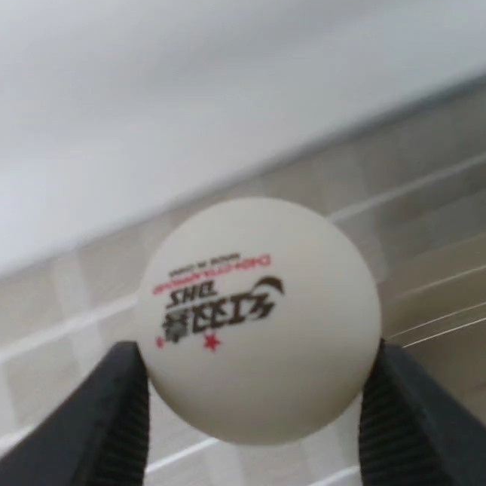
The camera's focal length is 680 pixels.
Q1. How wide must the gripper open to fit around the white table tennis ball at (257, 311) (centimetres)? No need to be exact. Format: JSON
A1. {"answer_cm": 4}

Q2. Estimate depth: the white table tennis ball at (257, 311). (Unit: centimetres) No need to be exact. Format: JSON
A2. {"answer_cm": 10}

